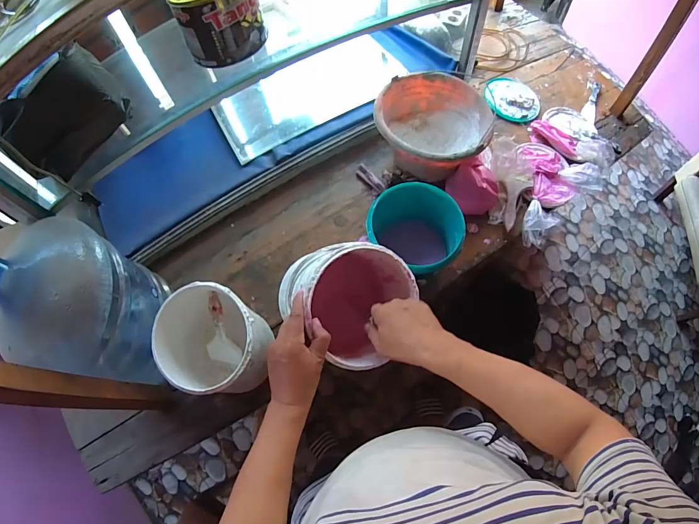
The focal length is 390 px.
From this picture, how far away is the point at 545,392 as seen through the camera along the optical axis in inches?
14.58

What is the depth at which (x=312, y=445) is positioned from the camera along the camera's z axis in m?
1.294

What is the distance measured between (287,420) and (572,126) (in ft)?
3.275

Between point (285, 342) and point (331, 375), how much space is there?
3.308 ft

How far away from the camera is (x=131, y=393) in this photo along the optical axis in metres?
0.558

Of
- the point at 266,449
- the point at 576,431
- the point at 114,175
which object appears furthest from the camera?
the point at 114,175

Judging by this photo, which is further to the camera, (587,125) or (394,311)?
(587,125)

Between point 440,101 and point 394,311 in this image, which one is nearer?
point 394,311

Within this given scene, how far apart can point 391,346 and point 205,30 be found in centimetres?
56.8

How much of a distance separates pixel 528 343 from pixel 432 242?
66.0 cm

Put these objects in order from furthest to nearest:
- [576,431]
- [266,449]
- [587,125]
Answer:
[587,125] → [266,449] → [576,431]

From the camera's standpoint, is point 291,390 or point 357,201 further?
point 357,201

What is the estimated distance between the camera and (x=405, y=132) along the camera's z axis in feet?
2.658

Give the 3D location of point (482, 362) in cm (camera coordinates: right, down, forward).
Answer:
(15.4, 11.5, 41.8)

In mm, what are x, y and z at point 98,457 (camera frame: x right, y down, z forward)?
(-590, 451, 676)

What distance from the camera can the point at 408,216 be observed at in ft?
2.370

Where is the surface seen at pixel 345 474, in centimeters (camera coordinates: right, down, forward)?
(-0.4, 24.6, 40.1)

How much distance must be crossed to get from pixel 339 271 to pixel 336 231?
12.6cm

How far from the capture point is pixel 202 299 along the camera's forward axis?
0.750 m

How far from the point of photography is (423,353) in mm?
456

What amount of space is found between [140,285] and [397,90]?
0.650m

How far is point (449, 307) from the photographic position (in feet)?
4.245

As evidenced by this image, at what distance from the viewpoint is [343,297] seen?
0.744 metres
